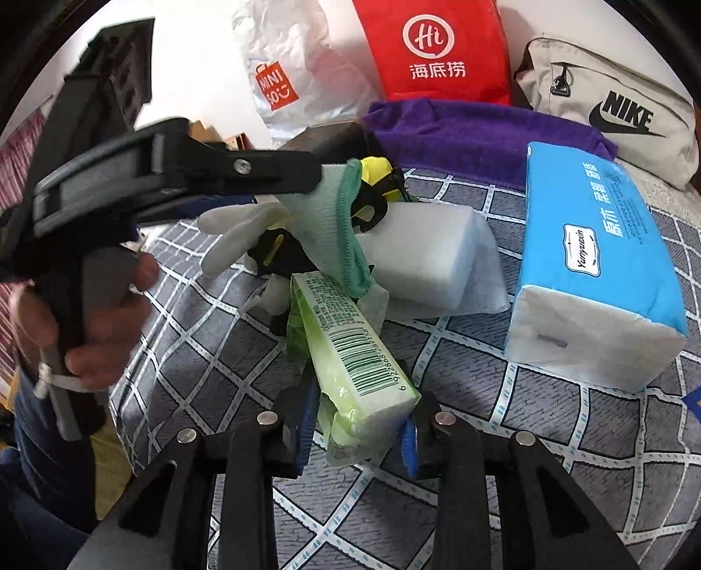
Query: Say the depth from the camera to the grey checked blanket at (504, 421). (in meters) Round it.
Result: about 0.10 m
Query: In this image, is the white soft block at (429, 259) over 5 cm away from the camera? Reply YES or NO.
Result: YES
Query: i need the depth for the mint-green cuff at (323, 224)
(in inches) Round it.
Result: about 4 in
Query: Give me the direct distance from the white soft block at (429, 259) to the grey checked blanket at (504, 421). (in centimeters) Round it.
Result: about 8 cm
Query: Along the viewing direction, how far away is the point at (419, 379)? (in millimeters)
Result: about 122 mm
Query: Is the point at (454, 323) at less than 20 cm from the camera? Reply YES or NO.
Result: YES
